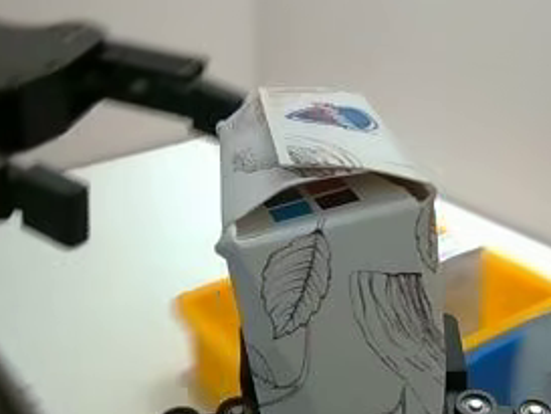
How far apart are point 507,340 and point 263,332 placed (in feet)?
1.330

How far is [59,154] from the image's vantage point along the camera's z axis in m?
1.034

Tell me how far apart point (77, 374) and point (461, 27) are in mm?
490

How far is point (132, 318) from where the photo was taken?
71.8 centimetres

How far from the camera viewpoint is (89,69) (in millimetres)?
294

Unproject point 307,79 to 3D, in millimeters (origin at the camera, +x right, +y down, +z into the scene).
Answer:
(43, -163, 1037)

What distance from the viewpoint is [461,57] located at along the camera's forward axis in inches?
31.69

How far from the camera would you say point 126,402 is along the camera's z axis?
61.1 cm

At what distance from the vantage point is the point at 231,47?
43.53 inches

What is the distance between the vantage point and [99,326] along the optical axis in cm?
70.8

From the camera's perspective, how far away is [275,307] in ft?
0.407

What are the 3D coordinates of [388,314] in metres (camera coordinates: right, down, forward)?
(0.018, 0.017, 0.126)

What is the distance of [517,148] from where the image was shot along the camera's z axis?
78.0cm

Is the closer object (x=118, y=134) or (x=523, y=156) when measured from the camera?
(x=523, y=156)

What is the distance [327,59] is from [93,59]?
2.360 feet

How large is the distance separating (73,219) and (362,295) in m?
0.147

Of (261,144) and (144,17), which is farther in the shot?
(144,17)

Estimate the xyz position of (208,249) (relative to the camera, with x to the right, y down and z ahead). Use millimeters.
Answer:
(-67, 44, 820)

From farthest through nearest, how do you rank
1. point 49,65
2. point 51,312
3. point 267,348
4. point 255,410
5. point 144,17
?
point 144,17, point 51,312, point 49,65, point 255,410, point 267,348

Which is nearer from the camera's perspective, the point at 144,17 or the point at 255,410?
the point at 255,410

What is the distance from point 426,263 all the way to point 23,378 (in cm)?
58.6

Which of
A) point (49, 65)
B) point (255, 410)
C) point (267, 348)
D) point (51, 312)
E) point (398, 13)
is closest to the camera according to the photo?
point (267, 348)

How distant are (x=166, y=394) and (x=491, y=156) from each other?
1.361 ft
